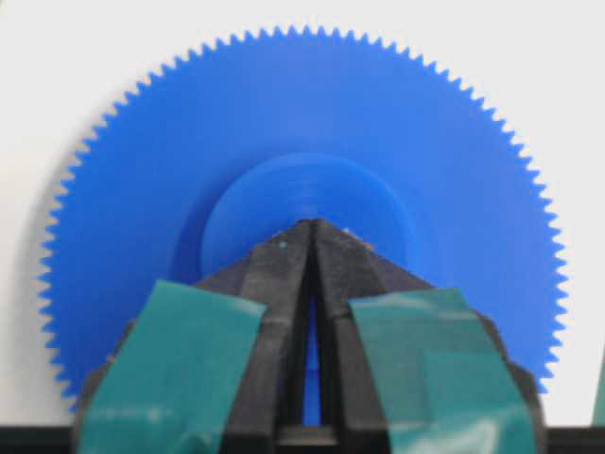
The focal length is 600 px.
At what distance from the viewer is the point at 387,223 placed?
15.4 centimetres

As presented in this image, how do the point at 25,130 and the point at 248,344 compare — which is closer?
the point at 248,344

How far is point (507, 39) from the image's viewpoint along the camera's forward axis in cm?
13.7

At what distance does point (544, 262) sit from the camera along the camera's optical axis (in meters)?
0.15

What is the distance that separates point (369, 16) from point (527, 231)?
0.218ft

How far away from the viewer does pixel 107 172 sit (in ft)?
0.49

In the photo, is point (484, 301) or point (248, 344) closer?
point (248, 344)

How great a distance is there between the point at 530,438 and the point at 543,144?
0.09 m

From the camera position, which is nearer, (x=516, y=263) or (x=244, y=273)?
(x=244, y=273)

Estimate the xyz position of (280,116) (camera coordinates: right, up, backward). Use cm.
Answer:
(-0.3, 2.7, -15.4)

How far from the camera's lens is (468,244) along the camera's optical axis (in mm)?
153

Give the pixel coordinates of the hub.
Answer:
(308, 204)

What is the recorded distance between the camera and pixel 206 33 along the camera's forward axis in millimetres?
135

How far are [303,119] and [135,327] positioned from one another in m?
0.09

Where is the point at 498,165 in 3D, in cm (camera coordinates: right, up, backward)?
(5.3, 1.5, -15.3)

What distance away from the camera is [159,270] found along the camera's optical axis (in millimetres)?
152

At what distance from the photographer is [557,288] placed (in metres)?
0.15

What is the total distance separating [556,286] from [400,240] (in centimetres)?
4.0
